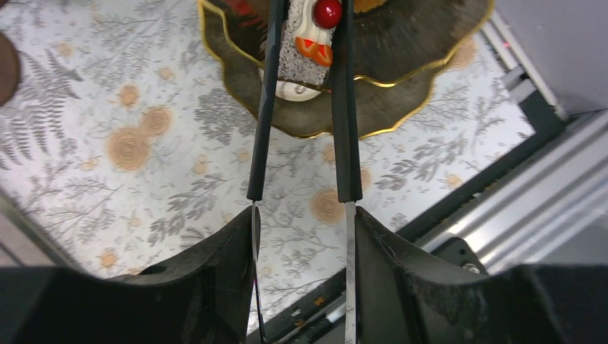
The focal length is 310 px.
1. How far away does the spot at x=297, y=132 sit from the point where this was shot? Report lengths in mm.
Roughly 290 millimetres.
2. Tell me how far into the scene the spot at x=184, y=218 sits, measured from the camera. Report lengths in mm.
Somewhere near 326 millimetres.
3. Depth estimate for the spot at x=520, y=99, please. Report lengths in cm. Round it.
It's about 35 centimetres away.
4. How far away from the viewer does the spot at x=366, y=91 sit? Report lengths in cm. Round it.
Depth: 31 centimetres.
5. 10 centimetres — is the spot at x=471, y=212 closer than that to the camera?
No
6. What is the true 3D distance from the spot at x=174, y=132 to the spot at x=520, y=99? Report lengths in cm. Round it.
Estimated: 38 centimetres.
